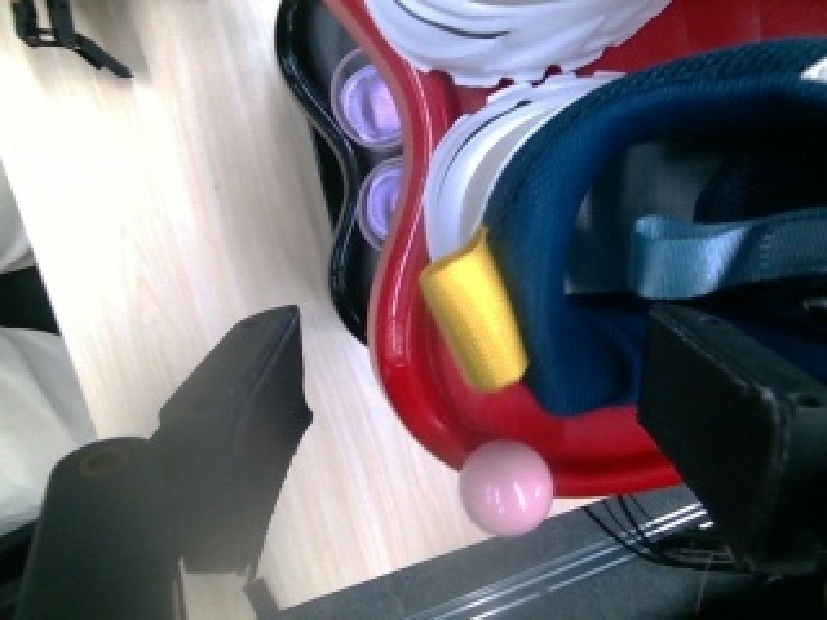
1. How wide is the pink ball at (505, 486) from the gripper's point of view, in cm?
approx. 3.0cm
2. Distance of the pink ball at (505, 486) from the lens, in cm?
approx. 17.6cm
